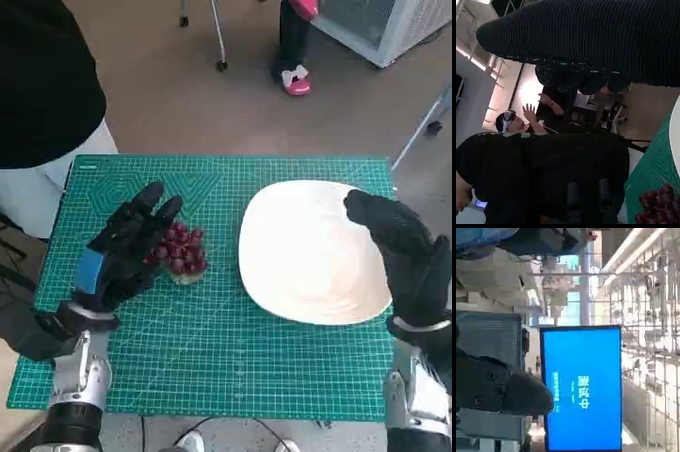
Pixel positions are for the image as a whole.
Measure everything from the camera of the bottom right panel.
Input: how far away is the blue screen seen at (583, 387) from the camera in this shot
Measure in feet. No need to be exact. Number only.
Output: 5
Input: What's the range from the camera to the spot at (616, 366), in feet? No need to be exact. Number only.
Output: 5
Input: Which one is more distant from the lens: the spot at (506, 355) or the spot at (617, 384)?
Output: spot at (617, 384)
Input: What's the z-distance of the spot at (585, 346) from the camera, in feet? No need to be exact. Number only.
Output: 5
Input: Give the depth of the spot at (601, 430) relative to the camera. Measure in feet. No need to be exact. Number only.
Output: 5
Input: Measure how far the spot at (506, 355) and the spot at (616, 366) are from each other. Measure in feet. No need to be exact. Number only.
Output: 2
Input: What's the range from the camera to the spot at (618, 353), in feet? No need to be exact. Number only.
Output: 5
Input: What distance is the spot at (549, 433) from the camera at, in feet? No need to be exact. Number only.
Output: 5
